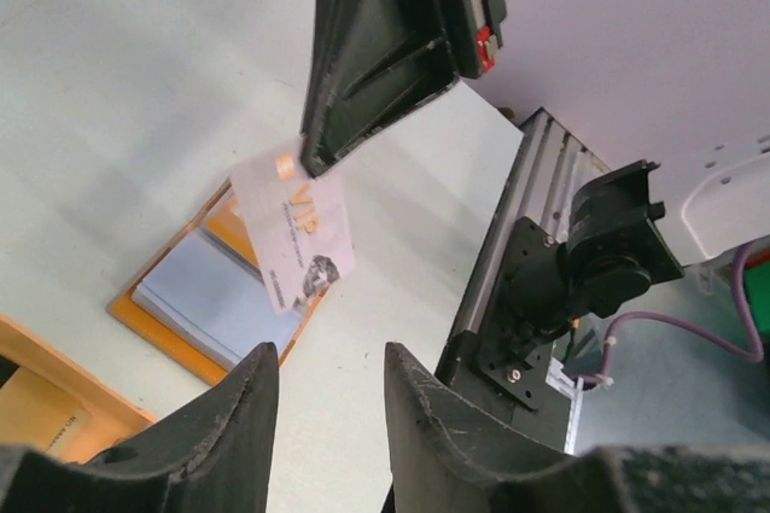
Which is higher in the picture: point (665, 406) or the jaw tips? In the picture, the jaw tips appear higher than point (665, 406).
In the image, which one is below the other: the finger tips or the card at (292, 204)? The finger tips appear below the card at (292, 204) in the image.
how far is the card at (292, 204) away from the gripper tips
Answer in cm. Around 11.3 cm to the card at (292, 204).
